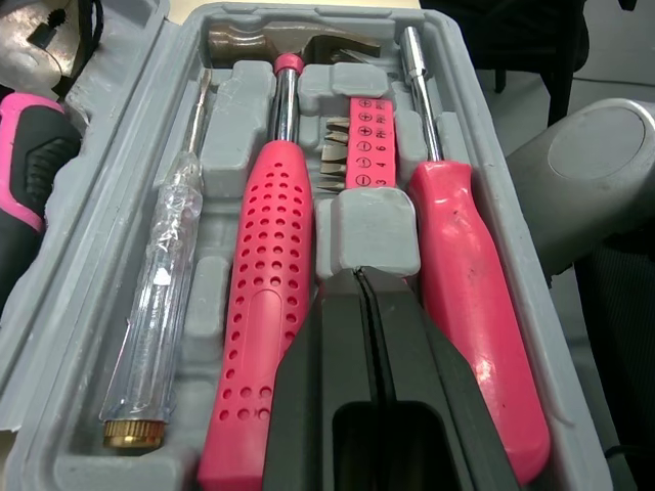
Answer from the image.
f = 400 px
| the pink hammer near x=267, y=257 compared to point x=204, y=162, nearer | the pink hammer near x=267, y=257 |
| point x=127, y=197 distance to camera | 11.3 cm |
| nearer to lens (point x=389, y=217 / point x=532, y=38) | point x=389, y=217 |
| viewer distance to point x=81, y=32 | 15.1 cm |
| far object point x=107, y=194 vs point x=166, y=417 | point x=107, y=194 |
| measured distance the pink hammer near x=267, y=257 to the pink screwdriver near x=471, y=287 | 5.0 cm |
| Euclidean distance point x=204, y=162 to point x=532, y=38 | 82.7 cm |
